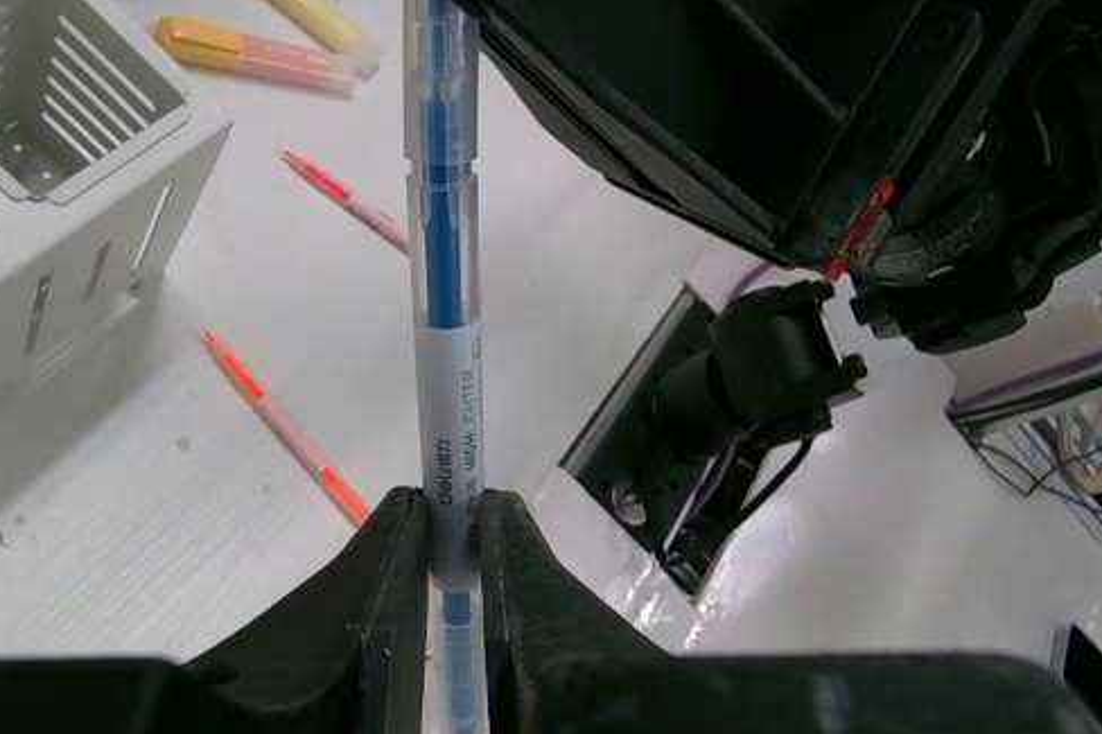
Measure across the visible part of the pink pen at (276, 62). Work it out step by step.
Physical size: about 11.9 cm
Edge pixels: (155, 32), (355, 82)
Apparent size = sqrt((355 - 155)^2 + (82 - 32)^2) = 206 px
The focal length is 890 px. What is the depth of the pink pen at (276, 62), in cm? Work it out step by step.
Depth = focal length * physical size / apparent size = 890 * 11.9 / 206 = 51.4 cm
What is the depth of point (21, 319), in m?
0.326
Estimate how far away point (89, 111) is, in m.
0.379
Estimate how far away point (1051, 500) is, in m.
0.848
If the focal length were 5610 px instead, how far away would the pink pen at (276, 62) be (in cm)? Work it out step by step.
Depth = focal length * physical size / apparent size = 5610 * 11.9 / 206 = 324.1 cm
